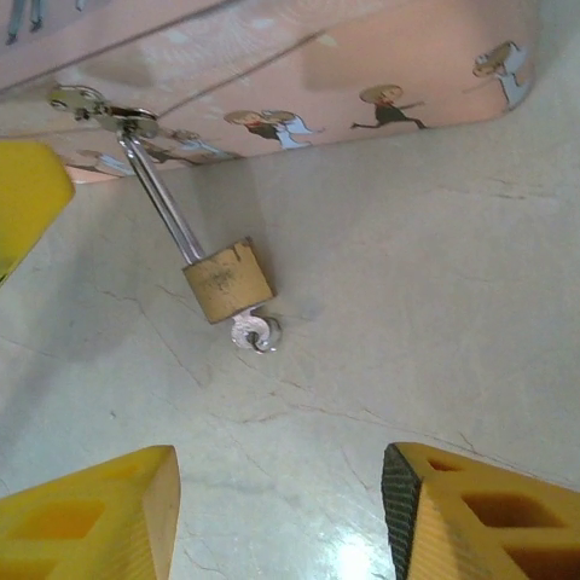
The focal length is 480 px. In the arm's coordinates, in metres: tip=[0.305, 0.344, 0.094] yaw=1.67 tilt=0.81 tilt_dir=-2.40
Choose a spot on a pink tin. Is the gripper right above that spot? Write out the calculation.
Pink tin: pixel (255, 50)
Spot straight below the gripper: (406, 426)
Offset right in the picture ≈ -0.010 m
Offset up in the picture ≈ 0.099 m
Picture right, in the arm's axes = (cos(yaw), sin(yaw)) = (cos(1.67), sin(1.67)) = (-0.099, 0.995)
Picture up, in the arm's axes = (-sin(yaw), cos(yaw)) = (-0.995, -0.099)
Move = offset right × picture right + offset up × picture up = -0.010 × (-0.099, 0.995) + 0.099 × (-0.995, -0.099) = (-0.098, -0.020) m
Goal = tip + move = (0.305, 0.344) + (-0.098, -0.020) = (0.207, 0.324) m
Distance to move = √((-0.098)² + (-0.020)²) = 0.100 m
Lined up (within 0.02 m)? 0.100 ≥ 0.02, so no
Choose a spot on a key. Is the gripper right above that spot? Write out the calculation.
Key: pixel (255, 330)
Spot straight below the gripper: (406, 426)
Offset right in the picture ≈ -0.059 m
Offset up in the picture ≈ 0.034 m
Picture right, in the arm's axes = (cos(yaw), sin(yaw)) = (cos(1.67), sin(1.67)) = (-0.099, 0.995)
Picture up, in the arm's axes = (-sin(yaw), cos(yaw)) = (-0.995, -0.099)
Move = offset right × picture right + offset up × picture up = -0.059 × (-0.099, 0.995) + 0.034 × (-0.995, -0.099) = (-0.028, -0.062) m
Goal = tip + move = (0.305, 0.344) + (-0.028, -0.062) = (0.277, 0.282) m
Distance to move = √((-0.028)² + (-0.062)²) = 0.068 m
Lined up (within 0.02 m)? 0.068 ≥ 0.02, so no
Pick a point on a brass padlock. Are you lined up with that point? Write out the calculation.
Brass padlock: pixel (228, 282)
Spot straight below the gripper: (406, 426)
Offset right in the picture ≈ -0.059 m
Offset up in the picture ≈ 0.052 m
Picture right, in the arm's axes = (cos(yaw), sin(yaw)) = (cos(1.67), sin(1.67)) = (-0.099, 0.995)
Picture up, in the arm's axes = (-sin(yaw), cos(yaw)) = (-0.995, -0.099)
Move = offset right × picture right + offset up × picture up = -0.059 × (-0.099, 0.995) + 0.052 × (-0.995, -0.099) = (-0.046, -0.064) m
Goal = tip + move = (0.305, 0.344) + (-0.046, -0.064) = (0.259, 0.280) m
Distance to move = √((-0.046)² + (-0.064)²) = 0.079 m
Lined up (within 0.02 m)? 0.079 ≥ 0.02, so no
